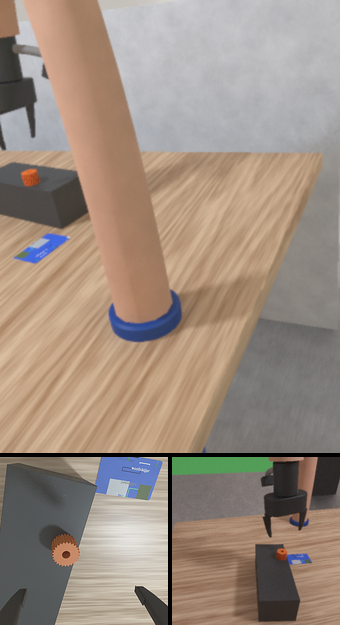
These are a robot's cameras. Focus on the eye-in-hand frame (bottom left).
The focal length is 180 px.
What forward distance along the gripper's axis separates the fingertips from the gear @ (x=64, y=545)?
Approximately 2.1 in
how far is the card @ (x=127, y=475) off the gripper centerline, left or right?
3.0 in to the right
how much distance between gripper fingers and the box @ (x=32, y=538)
Approximately 3.4 in
Sideways adjustment for the gear @ (x=64, y=545)?
0.5 in to the left
How far is it, along the gripper's heading, from the fingertips to the card @ (x=127, y=475)?
Approximately 6.1 in
Find the gripper-frame vertical offset from the pointing axis to the gear @ (x=64, y=545).
0.4 in up
